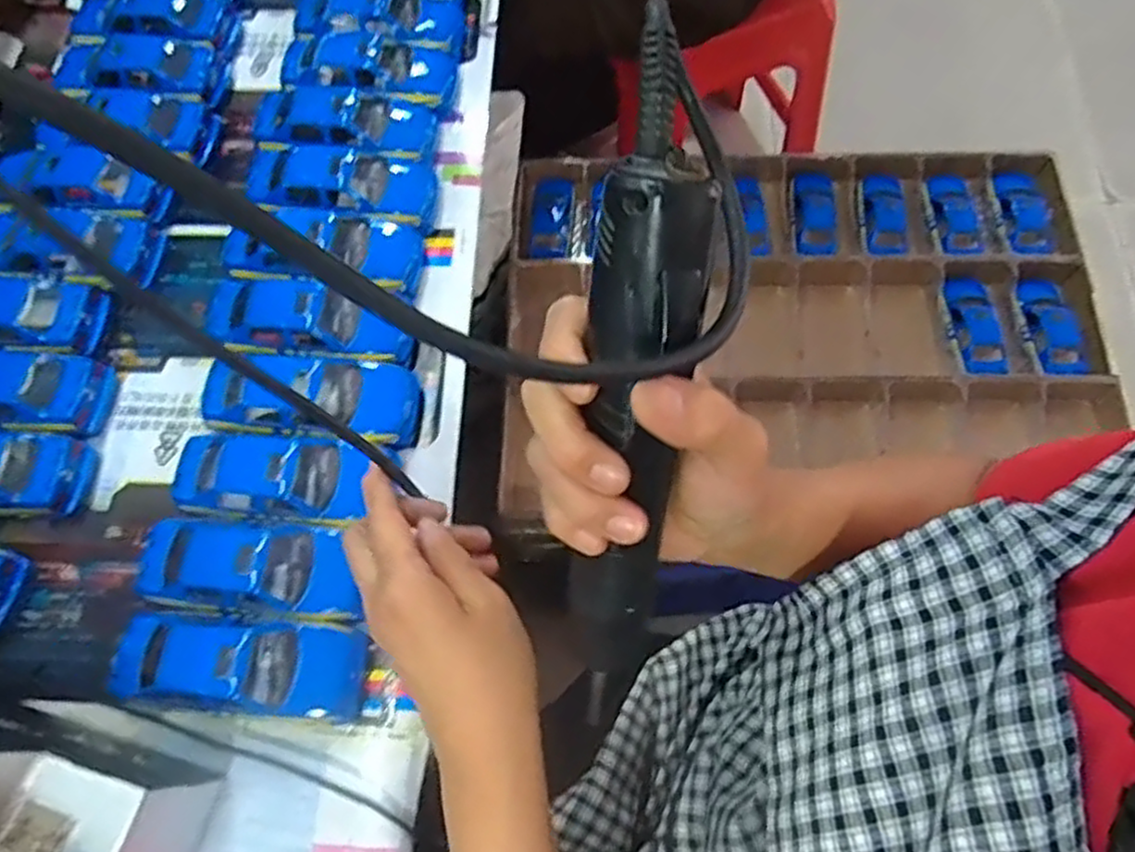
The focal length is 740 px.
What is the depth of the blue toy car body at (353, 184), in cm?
51.6
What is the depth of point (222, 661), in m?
0.39
